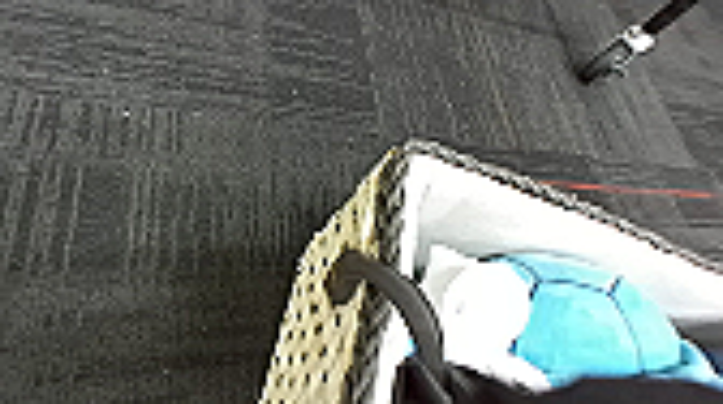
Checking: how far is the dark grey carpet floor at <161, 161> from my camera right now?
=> About 33.1 cm
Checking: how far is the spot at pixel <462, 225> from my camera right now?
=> About 25.0 cm
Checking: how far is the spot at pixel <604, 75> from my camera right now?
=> About 63.0 cm
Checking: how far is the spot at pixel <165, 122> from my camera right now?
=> About 34.7 cm
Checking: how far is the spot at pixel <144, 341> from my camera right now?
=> About 27.3 cm
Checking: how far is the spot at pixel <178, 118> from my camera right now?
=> About 35.3 cm
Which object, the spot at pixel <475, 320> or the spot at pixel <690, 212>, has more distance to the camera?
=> The spot at pixel <690, 212>
